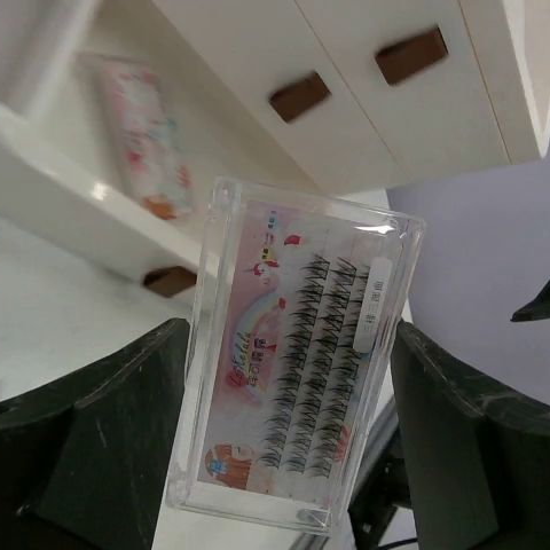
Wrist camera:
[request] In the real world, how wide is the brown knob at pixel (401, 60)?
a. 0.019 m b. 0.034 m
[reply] a. 0.019 m
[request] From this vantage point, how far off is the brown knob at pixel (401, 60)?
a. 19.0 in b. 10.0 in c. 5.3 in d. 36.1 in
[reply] b. 10.0 in
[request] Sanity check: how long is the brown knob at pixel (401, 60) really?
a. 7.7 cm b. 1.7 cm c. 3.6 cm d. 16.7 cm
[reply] c. 3.6 cm
